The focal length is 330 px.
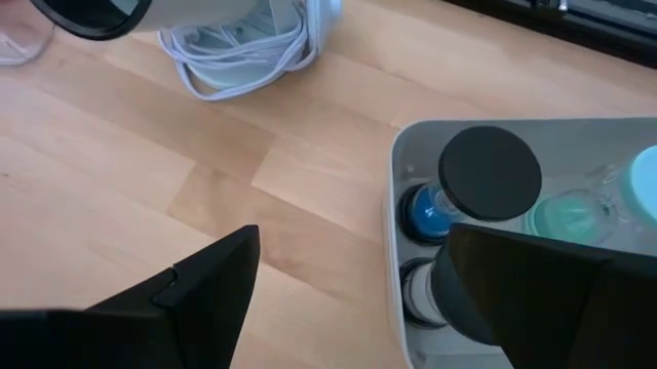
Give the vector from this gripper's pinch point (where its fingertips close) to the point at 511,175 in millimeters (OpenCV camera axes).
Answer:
(73, -23, 42)

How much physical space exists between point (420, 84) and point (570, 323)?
0.26 m

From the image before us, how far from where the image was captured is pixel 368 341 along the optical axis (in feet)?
0.73

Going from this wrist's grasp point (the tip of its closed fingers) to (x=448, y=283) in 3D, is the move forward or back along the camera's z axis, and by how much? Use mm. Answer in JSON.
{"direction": "forward", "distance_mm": 23}

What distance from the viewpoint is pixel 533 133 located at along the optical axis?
194mm

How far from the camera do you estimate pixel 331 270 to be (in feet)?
0.78

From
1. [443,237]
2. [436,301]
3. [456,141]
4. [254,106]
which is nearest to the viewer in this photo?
[436,301]

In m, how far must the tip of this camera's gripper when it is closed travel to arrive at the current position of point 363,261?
0.14

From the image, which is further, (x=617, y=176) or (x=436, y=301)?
(x=617, y=176)

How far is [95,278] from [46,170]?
0.10 m

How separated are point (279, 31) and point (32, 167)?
227 mm

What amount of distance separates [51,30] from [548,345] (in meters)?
0.43

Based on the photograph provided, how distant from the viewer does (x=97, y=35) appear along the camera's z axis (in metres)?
0.16

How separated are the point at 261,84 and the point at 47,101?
19.2 centimetres

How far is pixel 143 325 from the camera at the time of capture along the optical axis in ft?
0.17

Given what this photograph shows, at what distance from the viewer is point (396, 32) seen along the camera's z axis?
1.004 feet

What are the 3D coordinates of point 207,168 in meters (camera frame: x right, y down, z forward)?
(-0.096, -0.013, 0.264)

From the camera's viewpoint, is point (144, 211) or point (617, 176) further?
point (144, 211)

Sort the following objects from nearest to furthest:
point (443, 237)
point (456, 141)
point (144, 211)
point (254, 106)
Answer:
point (456, 141), point (443, 237), point (144, 211), point (254, 106)

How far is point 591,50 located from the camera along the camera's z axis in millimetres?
298

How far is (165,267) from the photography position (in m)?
0.24

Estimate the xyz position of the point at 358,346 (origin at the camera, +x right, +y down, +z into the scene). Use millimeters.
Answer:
(20, 108, 220)

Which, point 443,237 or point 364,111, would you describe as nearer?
point 443,237

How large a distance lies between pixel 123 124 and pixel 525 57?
0.35 metres

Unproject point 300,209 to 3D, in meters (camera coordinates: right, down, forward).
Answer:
(-0.021, 0.019, 0.252)

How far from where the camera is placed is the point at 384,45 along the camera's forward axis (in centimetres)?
30.1

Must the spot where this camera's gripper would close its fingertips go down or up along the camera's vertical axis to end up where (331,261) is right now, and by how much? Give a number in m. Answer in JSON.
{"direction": "down", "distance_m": 0.037}
